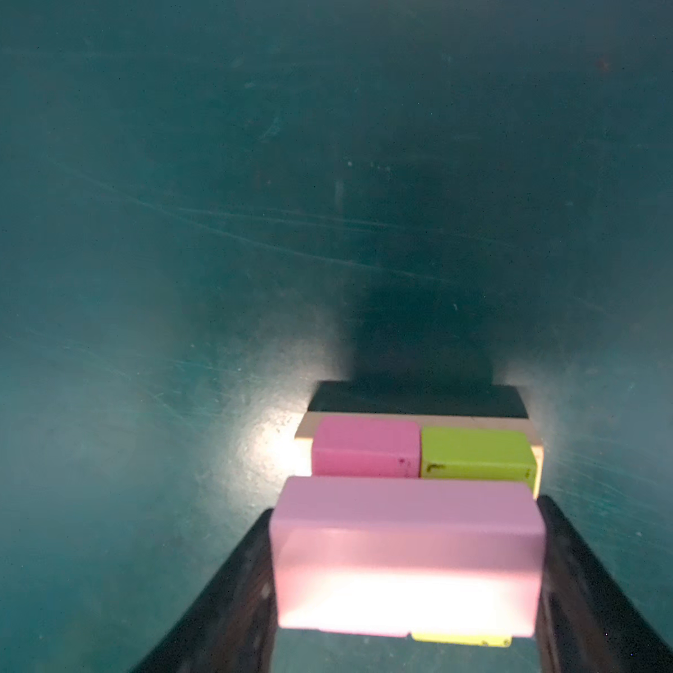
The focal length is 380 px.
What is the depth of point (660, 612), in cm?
14.3
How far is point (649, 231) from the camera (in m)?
0.107
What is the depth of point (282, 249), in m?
0.114
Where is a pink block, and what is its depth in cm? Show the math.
Location: (397, 557)
Opposite edges: (272, 554), (543, 561)
Span in pixels = √((543 − 272)² + (561 − 554)²) = 271 px
Real span ≈ 5.7 cm
Distance from the camera = focal length × real span ÷ span in pixels = 380 × 5.7 ÷ 271 = 8.0 cm
